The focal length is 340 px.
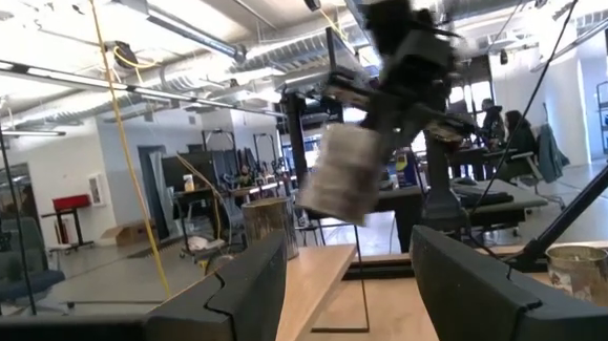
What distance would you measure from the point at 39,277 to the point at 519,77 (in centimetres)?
615.8

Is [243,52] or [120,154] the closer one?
[243,52]

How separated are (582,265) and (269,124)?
196.03 inches

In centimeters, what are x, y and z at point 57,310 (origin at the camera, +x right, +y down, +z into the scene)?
(-239.3, 135.6, 330.2)

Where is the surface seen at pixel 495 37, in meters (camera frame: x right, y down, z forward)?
(2.673, -1.866, 4.682)

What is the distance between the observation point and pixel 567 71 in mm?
4628

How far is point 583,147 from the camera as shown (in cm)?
453.8

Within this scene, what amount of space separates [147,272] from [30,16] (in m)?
2.98

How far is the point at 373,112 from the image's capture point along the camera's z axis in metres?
0.38

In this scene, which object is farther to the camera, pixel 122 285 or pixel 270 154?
pixel 270 154

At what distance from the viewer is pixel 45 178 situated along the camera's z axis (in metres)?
5.28

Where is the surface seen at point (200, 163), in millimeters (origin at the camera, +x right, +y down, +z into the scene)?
(-1498, -104, 4957)

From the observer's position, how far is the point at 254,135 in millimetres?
5278

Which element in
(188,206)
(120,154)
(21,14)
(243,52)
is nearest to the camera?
(21,14)

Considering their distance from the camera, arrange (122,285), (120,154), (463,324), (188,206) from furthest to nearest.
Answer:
(120,154) → (188,206) → (122,285) → (463,324)

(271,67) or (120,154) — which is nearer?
(271,67)

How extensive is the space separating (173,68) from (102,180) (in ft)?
6.97

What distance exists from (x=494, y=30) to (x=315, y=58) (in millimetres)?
2522

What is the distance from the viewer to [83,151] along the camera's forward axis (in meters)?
5.34

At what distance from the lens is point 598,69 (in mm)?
4529

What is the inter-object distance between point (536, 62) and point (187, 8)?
4701 mm

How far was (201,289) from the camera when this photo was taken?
0.219 feet

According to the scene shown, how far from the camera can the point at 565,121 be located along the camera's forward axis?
4594mm
